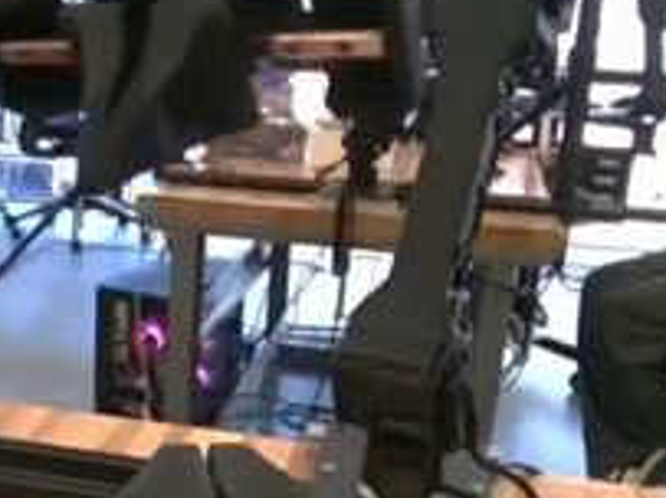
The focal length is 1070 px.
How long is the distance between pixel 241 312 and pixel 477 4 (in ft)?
6.98

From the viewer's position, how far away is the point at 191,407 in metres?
2.15

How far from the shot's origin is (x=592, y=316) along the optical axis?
2.45 meters

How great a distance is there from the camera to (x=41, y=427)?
34.08 inches

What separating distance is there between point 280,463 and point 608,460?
174.9cm

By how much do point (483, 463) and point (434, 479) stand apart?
0.05 meters

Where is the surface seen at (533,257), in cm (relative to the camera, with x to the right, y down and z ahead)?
(32.7, 1.7, 190.8)

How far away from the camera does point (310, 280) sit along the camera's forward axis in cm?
349.9

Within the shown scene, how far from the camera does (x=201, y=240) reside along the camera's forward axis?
78.74 inches

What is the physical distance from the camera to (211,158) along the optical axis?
7.305 feet

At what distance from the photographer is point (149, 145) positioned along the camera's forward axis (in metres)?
0.39

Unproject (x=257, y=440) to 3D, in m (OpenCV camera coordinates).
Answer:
(-0.065, 0.163, 0.902)

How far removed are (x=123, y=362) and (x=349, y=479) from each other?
190.8cm

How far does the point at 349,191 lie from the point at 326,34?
136.7 cm

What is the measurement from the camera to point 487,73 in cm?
71.4

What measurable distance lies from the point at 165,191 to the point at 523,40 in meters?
1.35

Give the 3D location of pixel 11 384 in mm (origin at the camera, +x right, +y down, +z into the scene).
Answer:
(-976, 414, 3119)

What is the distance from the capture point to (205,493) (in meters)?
0.09
